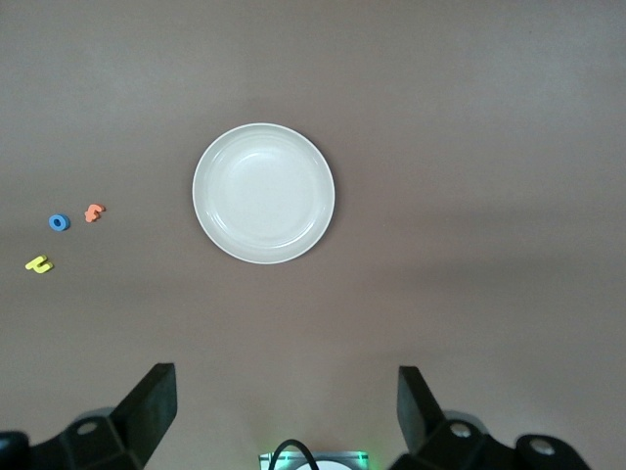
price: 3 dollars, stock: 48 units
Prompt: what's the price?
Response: 3 dollars

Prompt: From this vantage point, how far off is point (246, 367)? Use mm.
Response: 632 mm

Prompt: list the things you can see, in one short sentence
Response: there's a round plate, a blue ring-shaped piece, an orange piece, a yellow piece and some black gripper parts.

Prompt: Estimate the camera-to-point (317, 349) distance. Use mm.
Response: 620 mm

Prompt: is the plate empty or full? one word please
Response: empty

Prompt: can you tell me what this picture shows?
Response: a white plate sits on a plain greyish-brown surface with three small colourful pieces to its left and black gripper parts along the bottom edge.

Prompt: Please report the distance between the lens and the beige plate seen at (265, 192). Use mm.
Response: 546 mm

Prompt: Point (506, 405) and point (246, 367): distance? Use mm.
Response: 447 mm

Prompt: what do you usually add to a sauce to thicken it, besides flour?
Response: cornstarch mixed with water

